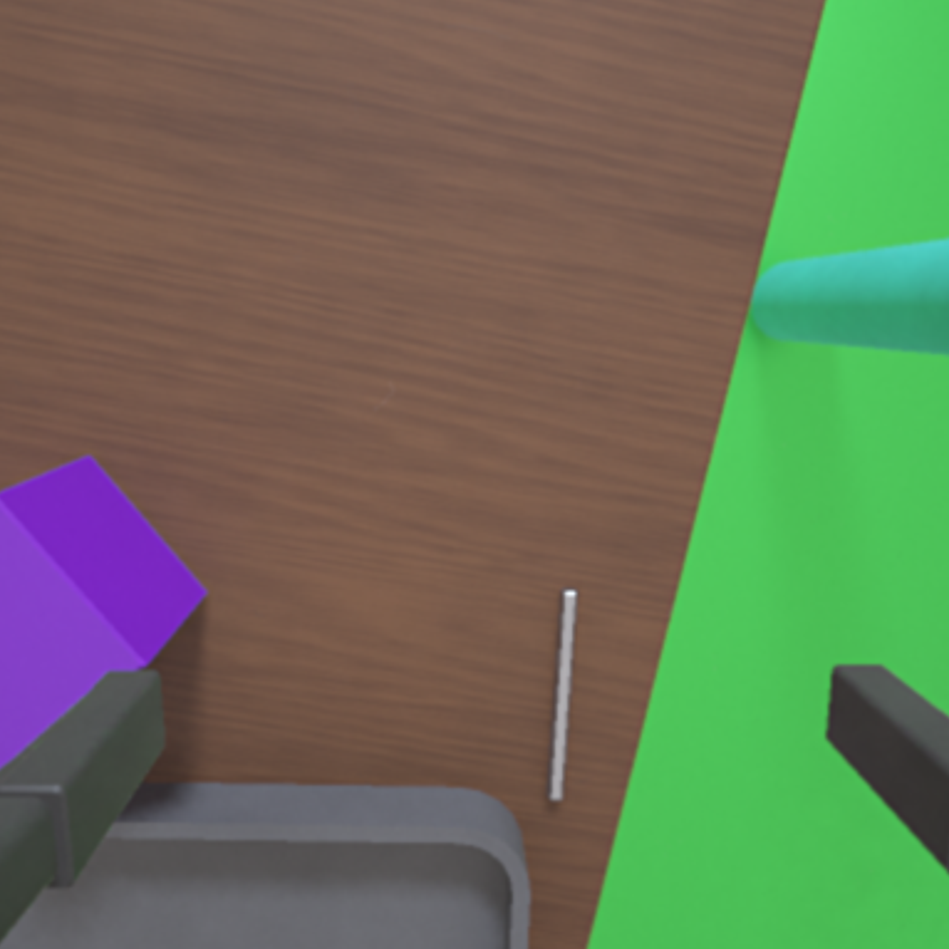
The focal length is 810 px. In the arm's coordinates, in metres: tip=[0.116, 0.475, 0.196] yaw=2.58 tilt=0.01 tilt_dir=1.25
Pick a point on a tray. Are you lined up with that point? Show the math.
Tray: pixel (263, 940)
Spot straight below the gripper: (471, 520)
Error right in the image ~ -0.072 m
Error up in the image ~ -0.145 m
Image right, in the arm's axes = (cos(yaw), sin(yaw)) = (cos(2.58), sin(2.58)) = (-0.846, 0.533)
Image up, in the arm's axes = (-sin(yaw), cos(yaw)) = (-0.533, -0.846)
Move = error right * image right + error up * image up = -0.072 * (-0.846, 0.533) + (-0.145) * (-0.533, -0.846) = (0.138, 0.084) m
Target = tip + move = (0.116, 0.475) + (0.138, 0.084) = (0.254, 0.559) m
Distance to move = sqrt(0.138**2 + 0.084**2) = 0.162 m
Lined up (within 0.02 m)? 0.162 >= 0.02, so no
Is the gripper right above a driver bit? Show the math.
Driver bit: pixel (561, 692)
Spot straight below the gripper: (471, 520)
Error right in the image ~ 0.029 m
Error up in the image ~ -0.055 m
Image right, in the arm's axes = (cos(yaw), sin(yaw)) = (cos(2.58), sin(2.58)) = (-0.846, 0.533)
Image up, in the arm's axes = (-sin(yaw), cos(yaw)) = (-0.533, -0.846)
Move = error right * image right + error up * image up = 0.029 * (-0.846, 0.533) + (-0.055) * (-0.533, -0.846) = (0.005, 0.062) m
Target = tip + move = (0.116, 0.475) + (0.005, 0.062) = (0.121, 0.537) m
Distance to move = sqrt(0.005**2 + 0.062**2) = 0.062 m
Lined up (within 0.02 m)? 0.062 >= 0.02, so no
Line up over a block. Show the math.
Block: pixel (23, 610)
Spot straight below the gripper: (471, 520)
Error right in the image ~ -0.110 m
Error up in the image ~ -0.007 m
Image right, in the arm's axes = (cos(yaw), sin(yaw)) = (cos(2.58), sin(2.58)) = (-0.846, 0.533)
Image up, in the arm's axes = (-sin(yaw), cos(yaw)) = (-0.533, -0.846)
Move = error right * image right + error up * image up = -0.110 * (-0.846, 0.533) + (-0.007) * (-0.533, -0.846) = (0.097, -0.053) m
Target = tip + move = (0.116, 0.475) + (0.097, -0.053) = (0.213, 0.422) m
Distance to move = sqrt(0.097**2 + (-0.053)**2) = 0.111 m
Lined up before moving (within 0.02 m)? 0.111 >= 0.02, so no
